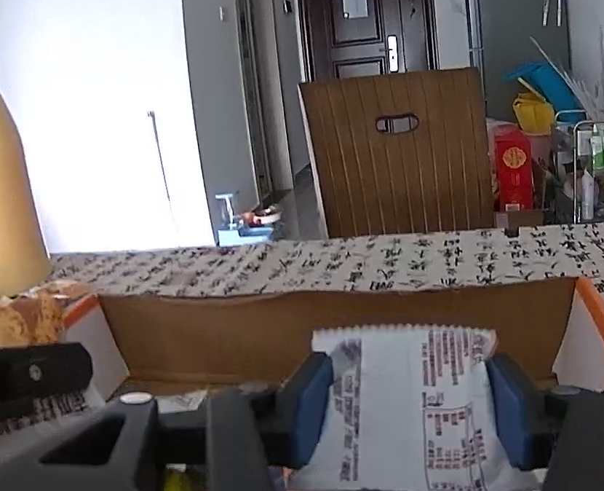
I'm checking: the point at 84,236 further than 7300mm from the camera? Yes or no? No
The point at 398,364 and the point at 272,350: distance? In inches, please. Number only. 9.1
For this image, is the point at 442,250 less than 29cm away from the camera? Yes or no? No
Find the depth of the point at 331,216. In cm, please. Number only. 113.8
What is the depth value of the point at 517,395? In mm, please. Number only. 99
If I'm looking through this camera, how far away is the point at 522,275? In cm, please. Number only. 46.2
